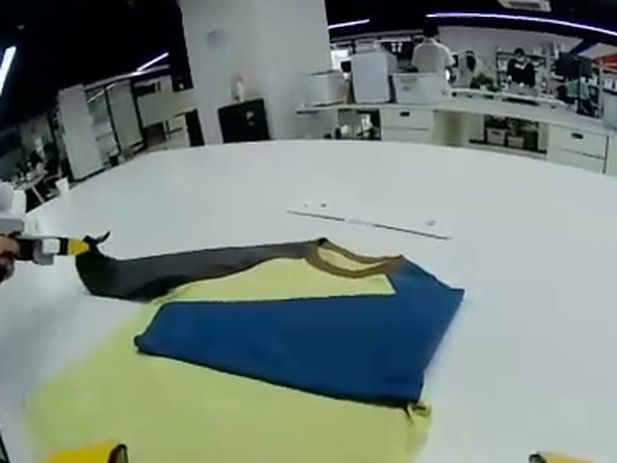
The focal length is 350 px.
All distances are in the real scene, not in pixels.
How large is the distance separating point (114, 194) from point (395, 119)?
73.48 inches

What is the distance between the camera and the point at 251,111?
274.2 cm

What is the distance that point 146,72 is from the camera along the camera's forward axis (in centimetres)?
567.5

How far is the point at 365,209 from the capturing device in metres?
0.604

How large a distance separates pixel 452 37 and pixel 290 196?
666.7cm

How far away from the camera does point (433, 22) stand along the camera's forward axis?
5.595 m

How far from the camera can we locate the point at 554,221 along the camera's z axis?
1.612ft

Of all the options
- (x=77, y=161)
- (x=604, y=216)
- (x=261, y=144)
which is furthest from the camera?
(x=77, y=161)

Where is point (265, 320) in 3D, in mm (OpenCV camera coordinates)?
(-45, 91, 356)

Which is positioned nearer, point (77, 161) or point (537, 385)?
point (537, 385)

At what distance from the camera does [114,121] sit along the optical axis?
566.8 cm

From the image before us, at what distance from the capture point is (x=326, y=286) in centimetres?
39.6

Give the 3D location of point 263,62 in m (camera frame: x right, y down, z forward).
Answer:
(-0.375, -1.414, 2.684)

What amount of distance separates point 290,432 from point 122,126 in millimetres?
6952

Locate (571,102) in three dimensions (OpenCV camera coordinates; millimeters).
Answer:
(3976, -2215, 4133)

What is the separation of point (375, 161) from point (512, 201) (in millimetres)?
402

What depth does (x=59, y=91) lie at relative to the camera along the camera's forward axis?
469.8cm

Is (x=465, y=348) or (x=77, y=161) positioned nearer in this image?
(x=465, y=348)

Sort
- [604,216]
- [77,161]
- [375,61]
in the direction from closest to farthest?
1. [604,216]
2. [375,61]
3. [77,161]

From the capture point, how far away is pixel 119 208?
911mm

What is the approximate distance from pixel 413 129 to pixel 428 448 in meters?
2.335

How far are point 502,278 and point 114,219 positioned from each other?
856 millimetres

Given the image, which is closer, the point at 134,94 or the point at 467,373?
the point at 467,373
